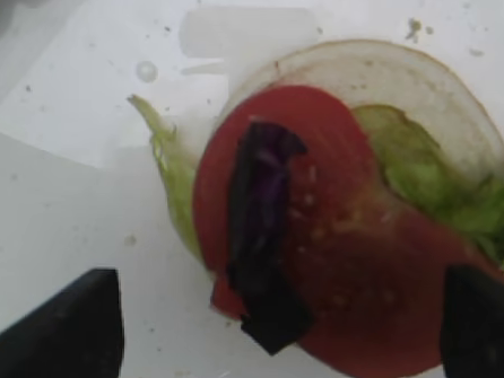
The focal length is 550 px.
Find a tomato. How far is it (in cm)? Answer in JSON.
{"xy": [340, 261], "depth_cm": 14.2}
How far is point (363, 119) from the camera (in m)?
0.144
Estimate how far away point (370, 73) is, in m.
0.147
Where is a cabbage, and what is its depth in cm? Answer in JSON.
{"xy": [263, 231], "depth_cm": 13.1}
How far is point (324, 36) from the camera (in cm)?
16.0
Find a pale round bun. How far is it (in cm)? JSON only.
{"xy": [431, 103], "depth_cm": 14.7}
